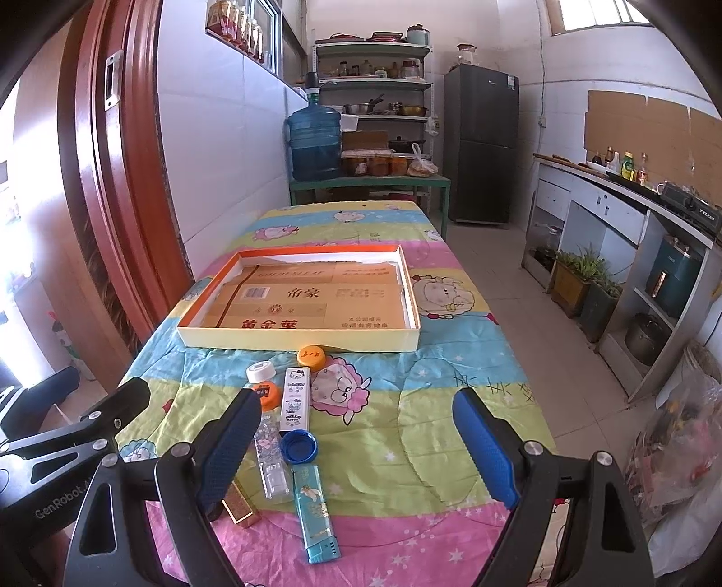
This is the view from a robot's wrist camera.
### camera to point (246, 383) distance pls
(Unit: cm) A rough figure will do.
28 cm from the camera.

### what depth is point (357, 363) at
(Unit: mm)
It's about 293 mm away.

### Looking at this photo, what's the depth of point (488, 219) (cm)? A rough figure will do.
Close to 224 cm.

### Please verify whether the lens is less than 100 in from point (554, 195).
Yes.

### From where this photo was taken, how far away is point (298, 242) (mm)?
I'd estimate 589 mm.

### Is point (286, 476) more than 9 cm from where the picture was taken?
Yes.

